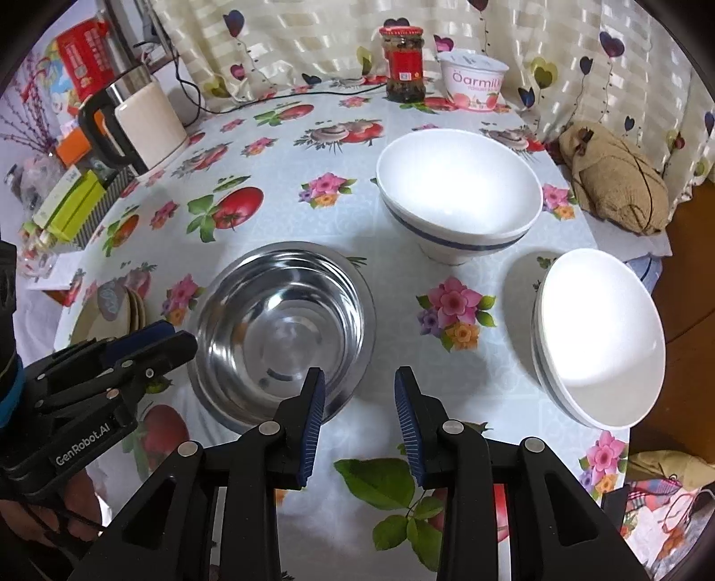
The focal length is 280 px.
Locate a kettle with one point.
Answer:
(139, 121)

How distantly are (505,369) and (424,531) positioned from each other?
0.387 ft

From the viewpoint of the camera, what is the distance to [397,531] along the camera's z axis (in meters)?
0.125

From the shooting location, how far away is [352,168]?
0.896ft

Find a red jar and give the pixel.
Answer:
(405, 62)

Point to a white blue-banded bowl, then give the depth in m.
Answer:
(460, 197), 0.185 m

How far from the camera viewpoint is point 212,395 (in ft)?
0.461

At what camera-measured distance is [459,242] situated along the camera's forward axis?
137 mm

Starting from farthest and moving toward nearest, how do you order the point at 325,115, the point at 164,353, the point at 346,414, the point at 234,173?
1. the point at 325,115
2. the point at 234,173
3. the point at 346,414
4. the point at 164,353

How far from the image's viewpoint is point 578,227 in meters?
0.197

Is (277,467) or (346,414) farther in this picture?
(346,414)

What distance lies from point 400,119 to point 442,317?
0.981 feet

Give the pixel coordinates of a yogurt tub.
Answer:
[473,79]

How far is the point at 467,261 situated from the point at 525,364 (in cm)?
9.0

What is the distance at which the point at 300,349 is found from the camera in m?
0.182

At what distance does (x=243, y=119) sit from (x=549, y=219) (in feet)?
1.765

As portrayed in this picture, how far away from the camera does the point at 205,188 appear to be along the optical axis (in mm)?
309

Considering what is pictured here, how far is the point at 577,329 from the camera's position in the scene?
145mm

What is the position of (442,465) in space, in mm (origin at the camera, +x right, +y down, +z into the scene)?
(24, 45, 66)

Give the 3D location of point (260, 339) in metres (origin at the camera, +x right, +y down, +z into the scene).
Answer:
(-0.067, 0.025, 0.184)
